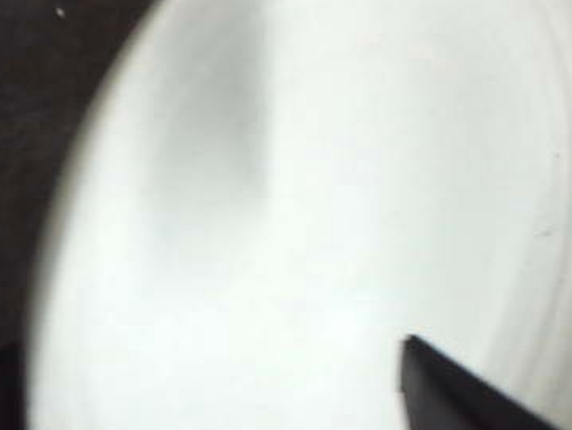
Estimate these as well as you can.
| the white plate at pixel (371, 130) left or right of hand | Right |
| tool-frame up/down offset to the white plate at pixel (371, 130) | Up: 22 mm |
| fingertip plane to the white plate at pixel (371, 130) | 64 mm |
